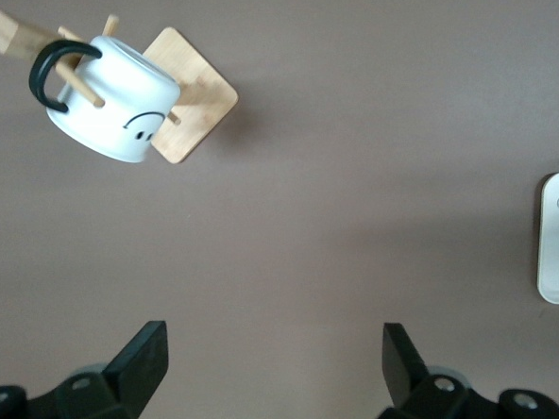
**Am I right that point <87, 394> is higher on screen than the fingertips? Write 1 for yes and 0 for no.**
0.

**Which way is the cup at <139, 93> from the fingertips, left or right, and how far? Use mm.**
133 millimeters to the left to line up with the cup at <139, 93>.

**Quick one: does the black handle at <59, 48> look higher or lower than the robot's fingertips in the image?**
In the image, the black handle at <59, 48> appears higher than the robot's fingertips.

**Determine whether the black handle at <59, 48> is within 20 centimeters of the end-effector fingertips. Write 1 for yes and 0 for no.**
0

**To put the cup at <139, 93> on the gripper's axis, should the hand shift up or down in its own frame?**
For pointing at the cup at <139, 93>, the required vertical shift in gripper coordinates is up.

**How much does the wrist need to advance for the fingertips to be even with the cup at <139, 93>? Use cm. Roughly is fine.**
Approximately 18 centimeters.

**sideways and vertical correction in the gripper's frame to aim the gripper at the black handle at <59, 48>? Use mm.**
In the end effector's frame, pointing the fingers straight at the black handle at <59, 48> calls for a shift of 184 millimeters to the left and 177 millimeters up.

